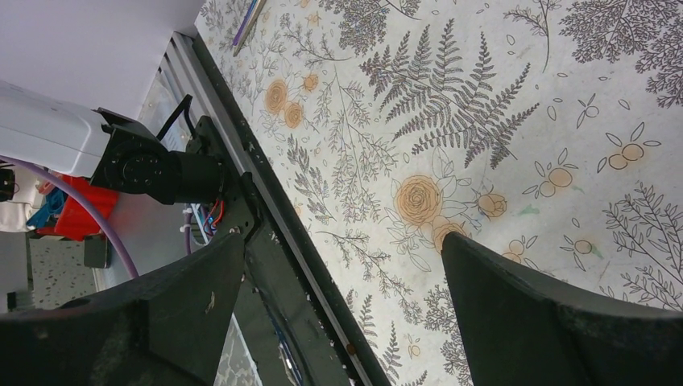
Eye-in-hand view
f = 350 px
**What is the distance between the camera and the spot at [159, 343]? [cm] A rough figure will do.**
Looks like 8 centimeters.

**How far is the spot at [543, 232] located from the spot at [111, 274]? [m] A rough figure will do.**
Close to 0.80 meters.

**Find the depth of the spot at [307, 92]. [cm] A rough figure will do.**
Close to 36 centimeters.

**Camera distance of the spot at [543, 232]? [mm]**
216 millimeters.

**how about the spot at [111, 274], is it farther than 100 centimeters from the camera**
No

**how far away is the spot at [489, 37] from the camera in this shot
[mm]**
244 millimeters.

